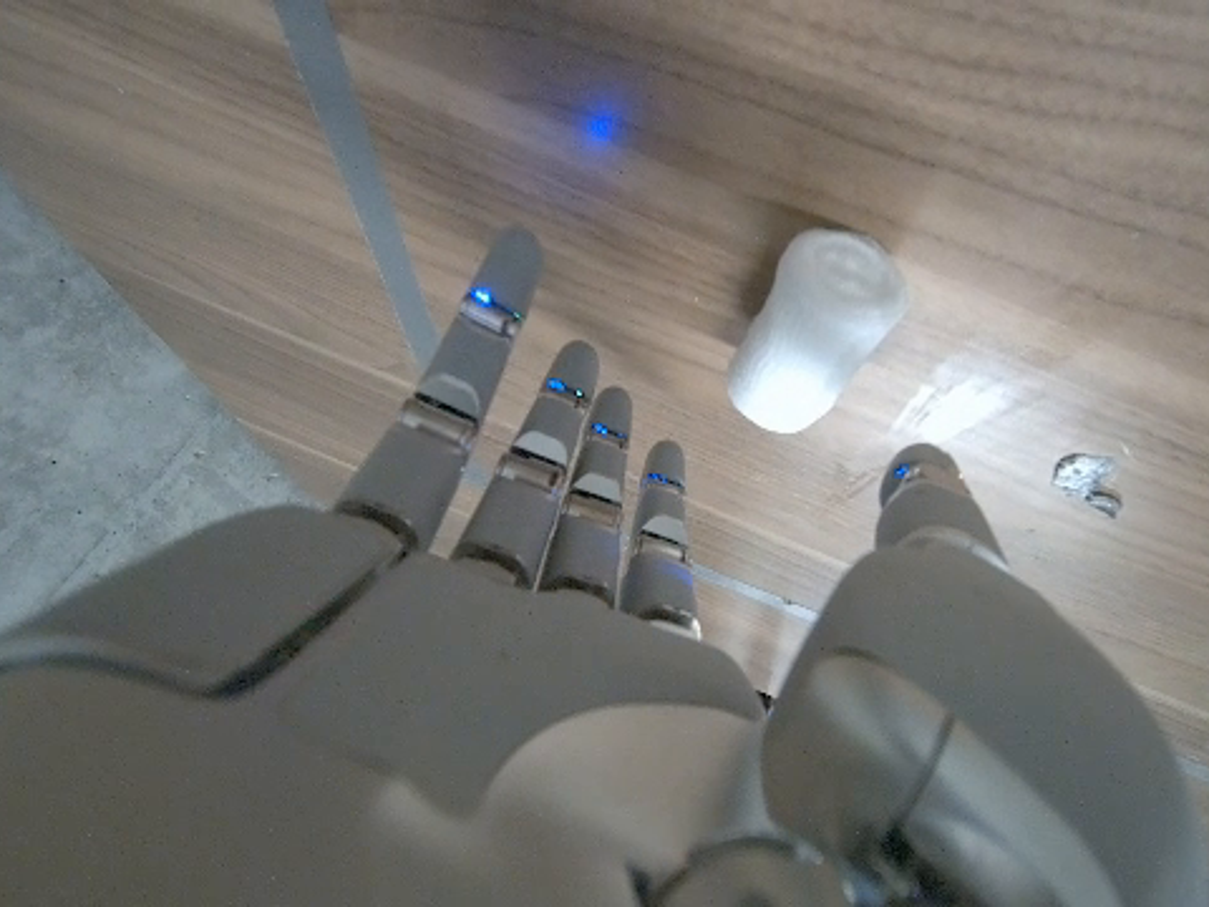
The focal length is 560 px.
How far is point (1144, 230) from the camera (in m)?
0.13
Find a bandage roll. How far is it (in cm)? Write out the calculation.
Location: (814, 328)
Opposite edges: (767, 295), (860, 369)
Size in pixels = sqrt((860 - 767)**2 + (369 - 295)**2) = 119 px
Physical size ~ 3.0 cm
Depth = focal length * physical size / size in pixels = 560 * 3.0 / 119 = 14.1 cm
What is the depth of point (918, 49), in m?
0.11
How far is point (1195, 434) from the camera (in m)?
0.16
